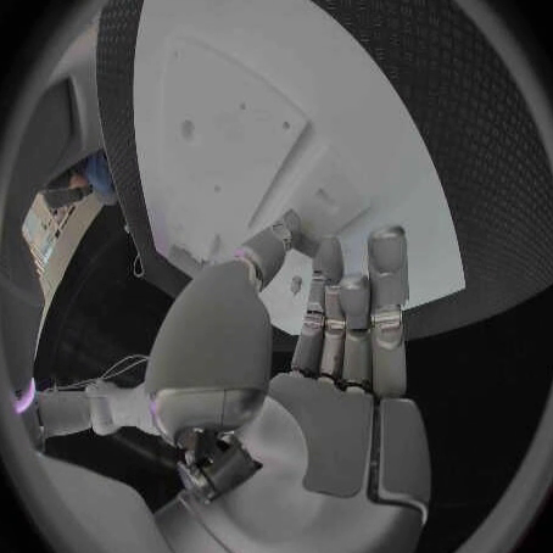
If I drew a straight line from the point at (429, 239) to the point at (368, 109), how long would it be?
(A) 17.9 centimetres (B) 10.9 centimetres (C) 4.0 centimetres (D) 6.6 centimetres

(B) 10.9 centimetres

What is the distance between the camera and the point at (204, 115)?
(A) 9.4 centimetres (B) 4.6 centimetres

(A) 9.4 centimetres

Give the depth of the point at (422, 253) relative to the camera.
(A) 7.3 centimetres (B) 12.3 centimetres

(B) 12.3 centimetres

